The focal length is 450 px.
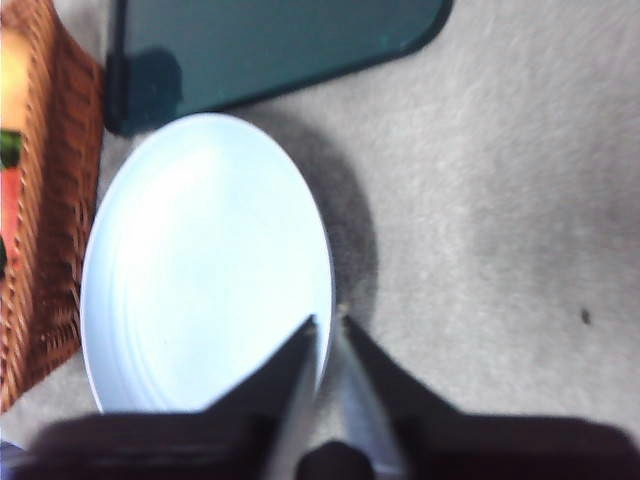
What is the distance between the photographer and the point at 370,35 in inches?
8.45

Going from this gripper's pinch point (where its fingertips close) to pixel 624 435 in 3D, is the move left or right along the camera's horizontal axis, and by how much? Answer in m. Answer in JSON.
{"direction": "right", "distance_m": 0.036}

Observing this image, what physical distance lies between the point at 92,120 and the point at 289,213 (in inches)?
7.83

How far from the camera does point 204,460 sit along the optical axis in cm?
5.3

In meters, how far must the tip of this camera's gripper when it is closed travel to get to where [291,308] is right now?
0.110

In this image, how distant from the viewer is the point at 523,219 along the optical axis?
0.175 metres

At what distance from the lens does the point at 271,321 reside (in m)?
0.238

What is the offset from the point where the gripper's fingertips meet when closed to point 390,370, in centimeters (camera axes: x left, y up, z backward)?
(-1.2, 0.2, 2.7)

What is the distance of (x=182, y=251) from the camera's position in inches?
11.20

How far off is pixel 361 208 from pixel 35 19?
250 mm

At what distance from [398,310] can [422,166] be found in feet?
0.214

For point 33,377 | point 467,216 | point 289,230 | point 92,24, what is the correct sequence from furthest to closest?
1. point 92,24
2. point 33,377
3. point 289,230
4. point 467,216

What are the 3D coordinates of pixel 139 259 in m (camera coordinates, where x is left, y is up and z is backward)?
(0.125, -0.014, -0.300)

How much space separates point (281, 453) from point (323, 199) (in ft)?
0.530

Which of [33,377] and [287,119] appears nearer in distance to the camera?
[287,119]

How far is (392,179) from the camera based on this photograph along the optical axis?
209mm

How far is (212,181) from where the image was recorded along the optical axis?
0.891 ft

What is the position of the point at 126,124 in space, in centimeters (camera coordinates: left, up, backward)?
(14.3, 8.1, -32.2)

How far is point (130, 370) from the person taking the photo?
0.285 meters

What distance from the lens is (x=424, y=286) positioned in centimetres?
19.6

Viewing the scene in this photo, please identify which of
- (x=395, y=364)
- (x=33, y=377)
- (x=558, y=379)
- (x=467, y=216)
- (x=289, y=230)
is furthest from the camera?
(x=33, y=377)

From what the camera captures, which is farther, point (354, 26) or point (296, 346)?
point (354, 26)

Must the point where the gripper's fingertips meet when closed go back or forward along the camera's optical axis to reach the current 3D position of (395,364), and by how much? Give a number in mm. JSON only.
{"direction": "back", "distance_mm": 23}

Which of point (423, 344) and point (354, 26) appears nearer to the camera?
point (423, 344)

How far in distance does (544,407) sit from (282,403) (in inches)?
4.92

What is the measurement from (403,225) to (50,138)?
0.783 ft

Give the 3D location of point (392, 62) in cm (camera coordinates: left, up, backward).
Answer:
(-3.0, 8.3, -21.4)
